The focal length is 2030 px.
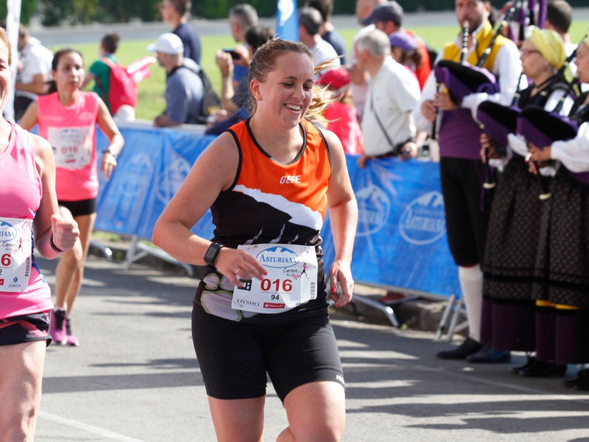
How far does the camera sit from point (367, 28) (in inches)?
657

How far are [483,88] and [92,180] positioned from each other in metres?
2.94

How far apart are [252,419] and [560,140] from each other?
18.7 ft

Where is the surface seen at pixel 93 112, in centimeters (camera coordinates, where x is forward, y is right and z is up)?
(1473, -147, 79)

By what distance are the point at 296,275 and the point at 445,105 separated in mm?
6566

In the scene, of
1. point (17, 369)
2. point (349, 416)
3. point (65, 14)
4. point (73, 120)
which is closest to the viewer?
point (17, 369)

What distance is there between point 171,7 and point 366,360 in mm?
10406

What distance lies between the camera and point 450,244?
46.5ft

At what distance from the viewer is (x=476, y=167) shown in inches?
539

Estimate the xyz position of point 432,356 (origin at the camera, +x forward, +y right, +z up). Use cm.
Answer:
(1416, 97, -95)

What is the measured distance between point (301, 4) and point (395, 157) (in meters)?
29.2

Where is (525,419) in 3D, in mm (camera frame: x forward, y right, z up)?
(11105, 1263, -1089)

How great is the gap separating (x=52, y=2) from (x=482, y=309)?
214ft

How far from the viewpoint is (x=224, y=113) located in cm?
2007

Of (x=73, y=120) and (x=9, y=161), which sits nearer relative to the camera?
(x=9, y=161)

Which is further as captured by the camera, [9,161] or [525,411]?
[525,411]

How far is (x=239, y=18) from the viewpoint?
22.1 meters

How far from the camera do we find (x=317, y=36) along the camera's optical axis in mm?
19843

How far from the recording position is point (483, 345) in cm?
1410

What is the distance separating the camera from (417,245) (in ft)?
51.9

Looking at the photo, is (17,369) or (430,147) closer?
(17,369)

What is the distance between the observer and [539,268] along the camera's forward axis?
12.7 meters

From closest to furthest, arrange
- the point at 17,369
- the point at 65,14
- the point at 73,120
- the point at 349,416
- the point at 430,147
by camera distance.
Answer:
1. the point at 17,369
2. the point at 349,416
3. the point at 73,120
4. the point at 430,147
5. the point at 65,14
